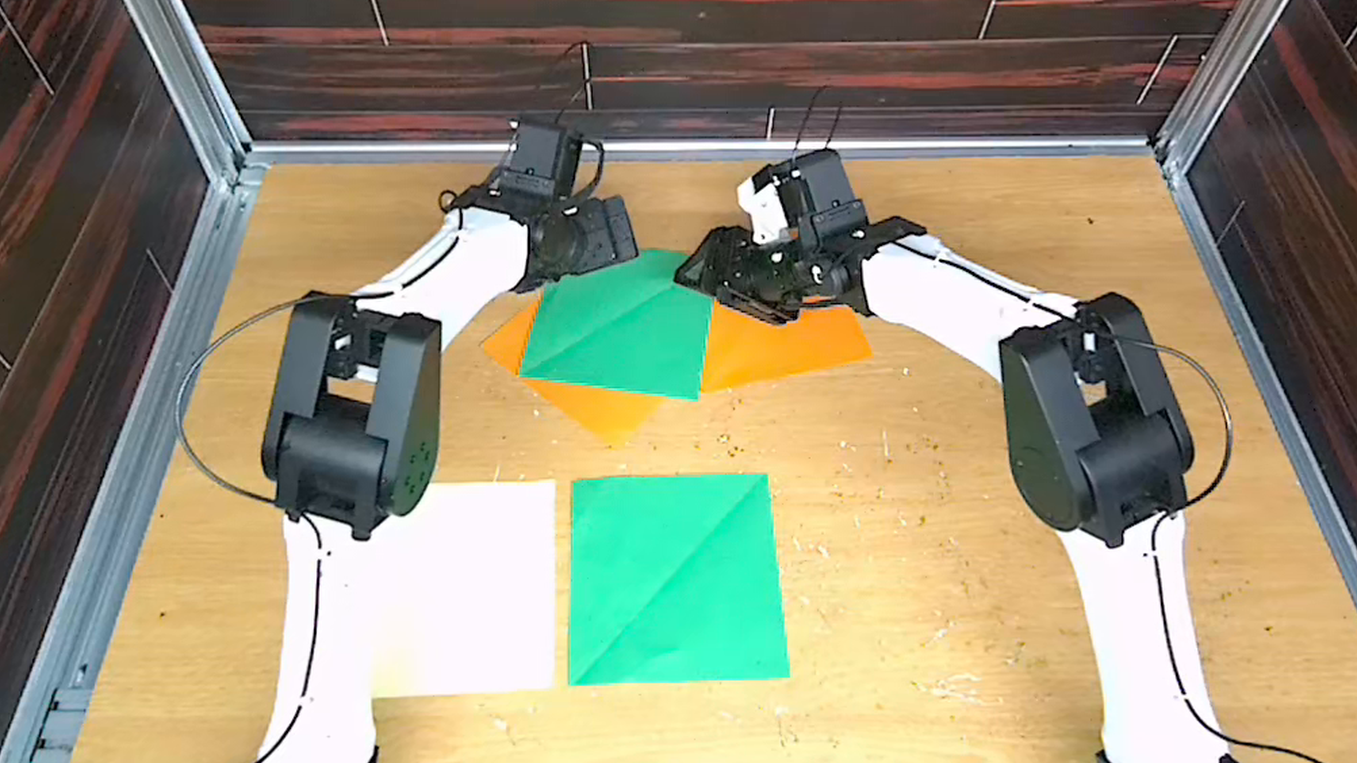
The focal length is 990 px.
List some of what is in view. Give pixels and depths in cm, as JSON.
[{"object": "aluminium left base rail", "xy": [37, 760], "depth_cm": 82.2}]
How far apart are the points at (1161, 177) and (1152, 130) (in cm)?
8.5
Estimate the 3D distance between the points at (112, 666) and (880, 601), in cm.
67.0
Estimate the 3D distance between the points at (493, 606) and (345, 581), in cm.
28.9
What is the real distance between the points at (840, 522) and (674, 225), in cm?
40.1
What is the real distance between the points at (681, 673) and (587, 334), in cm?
35.2
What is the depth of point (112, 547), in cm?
94.7
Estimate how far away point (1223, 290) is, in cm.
116.1
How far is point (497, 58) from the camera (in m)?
1.142
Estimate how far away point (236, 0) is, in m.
1.088
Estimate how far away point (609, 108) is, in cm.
121.6
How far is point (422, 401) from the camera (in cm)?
61.1
